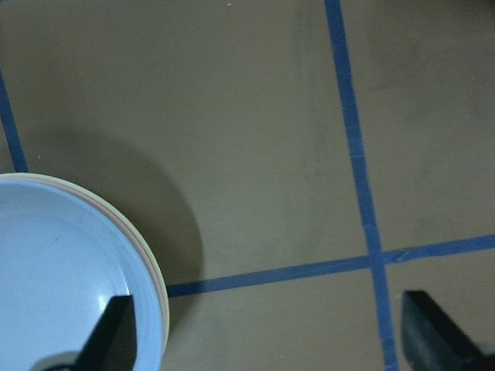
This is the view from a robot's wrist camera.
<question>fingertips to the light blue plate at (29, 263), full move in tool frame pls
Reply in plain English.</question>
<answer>In the tool frame, the offset from the fingertips to the light blue plate at (29, 263) is 16.8 centimeters left, 5.2 centimeters down and 16.8 centimeters forward.</answer>
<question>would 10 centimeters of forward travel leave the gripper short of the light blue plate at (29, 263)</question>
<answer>Yep.</answer>
